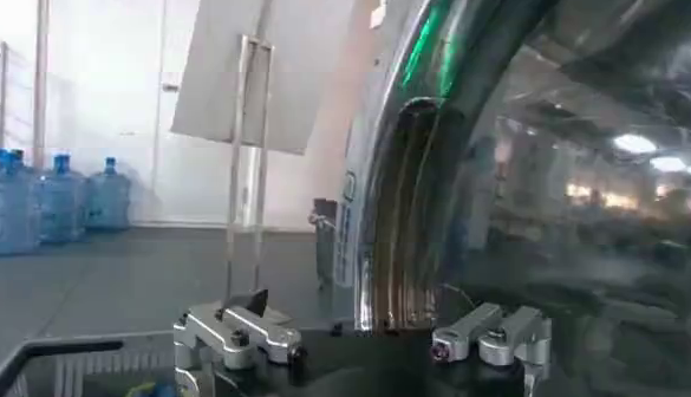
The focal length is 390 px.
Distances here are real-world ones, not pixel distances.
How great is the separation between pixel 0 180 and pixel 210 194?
1546 mm

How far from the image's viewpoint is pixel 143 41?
10.518 feet

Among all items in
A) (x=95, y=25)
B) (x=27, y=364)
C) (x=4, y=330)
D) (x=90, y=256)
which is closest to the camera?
(x=27, y=364)

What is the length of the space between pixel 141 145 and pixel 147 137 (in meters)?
0.085

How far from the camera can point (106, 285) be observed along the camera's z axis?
173.3 cm

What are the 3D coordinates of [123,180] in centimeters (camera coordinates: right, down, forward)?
(-180.8, -14.8, 313.7)

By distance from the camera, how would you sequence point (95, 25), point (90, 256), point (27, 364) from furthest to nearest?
point (95, 25), point (90, 256), point (27, 364)

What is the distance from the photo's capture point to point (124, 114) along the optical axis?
3.194 metres

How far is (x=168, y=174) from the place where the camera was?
10.994ft

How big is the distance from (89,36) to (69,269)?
213.2cm

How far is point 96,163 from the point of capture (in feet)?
10.305

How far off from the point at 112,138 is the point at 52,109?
1.518 feet

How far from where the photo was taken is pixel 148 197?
330.4 cm

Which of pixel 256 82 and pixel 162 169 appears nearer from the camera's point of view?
pixel 256 82

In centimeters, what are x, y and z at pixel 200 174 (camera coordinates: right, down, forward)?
(-129.1, -21.4, 345.1)

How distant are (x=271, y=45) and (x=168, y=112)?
7.832ft

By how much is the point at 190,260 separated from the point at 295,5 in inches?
64.46

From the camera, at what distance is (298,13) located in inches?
51.97

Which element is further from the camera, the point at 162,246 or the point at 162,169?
the point at 162,169

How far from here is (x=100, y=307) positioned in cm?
148.1

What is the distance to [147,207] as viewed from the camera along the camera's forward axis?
10.844ft

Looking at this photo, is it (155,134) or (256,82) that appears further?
(155,134)

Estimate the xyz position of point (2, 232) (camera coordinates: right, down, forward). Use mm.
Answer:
(-1897, 186, 2108)
